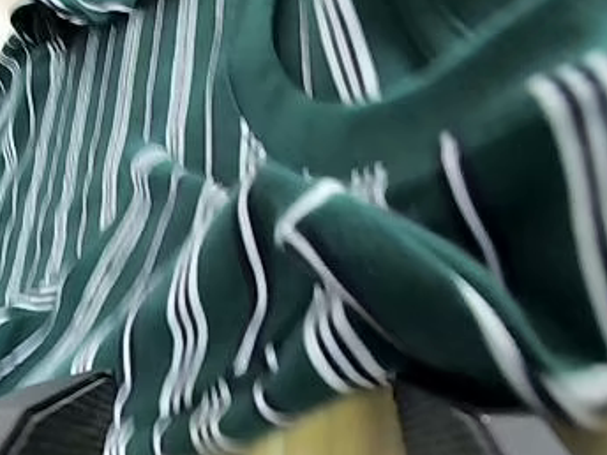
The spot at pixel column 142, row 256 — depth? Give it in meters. Somewhere near 0.180 m.
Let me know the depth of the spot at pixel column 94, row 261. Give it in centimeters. It's about 19.6 cm away.
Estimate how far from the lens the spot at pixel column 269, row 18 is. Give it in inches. The spot at pixel column 269, row 18 sits about 6.9 in away.
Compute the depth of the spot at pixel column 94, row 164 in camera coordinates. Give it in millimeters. About 232 mm.
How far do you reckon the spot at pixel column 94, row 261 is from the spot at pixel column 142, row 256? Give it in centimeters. About 2.9 cm apart.
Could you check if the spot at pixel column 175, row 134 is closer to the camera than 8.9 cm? Nope.
